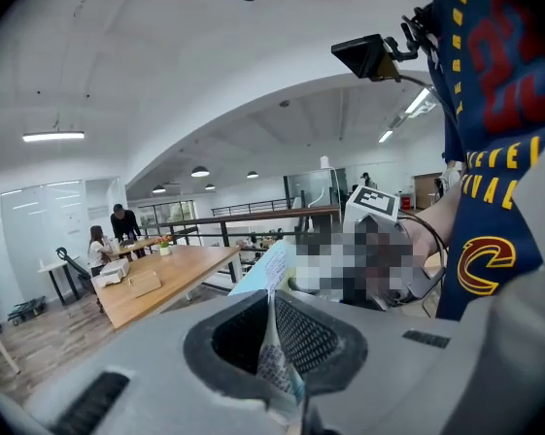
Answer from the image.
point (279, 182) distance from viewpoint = 6.6 metres
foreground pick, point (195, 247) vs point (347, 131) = point (195, 247)
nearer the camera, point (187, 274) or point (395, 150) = point (187, 274)
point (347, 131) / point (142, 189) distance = 8.5 metres
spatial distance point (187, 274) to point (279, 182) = 6.2 metres
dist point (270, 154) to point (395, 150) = 5.3 metres
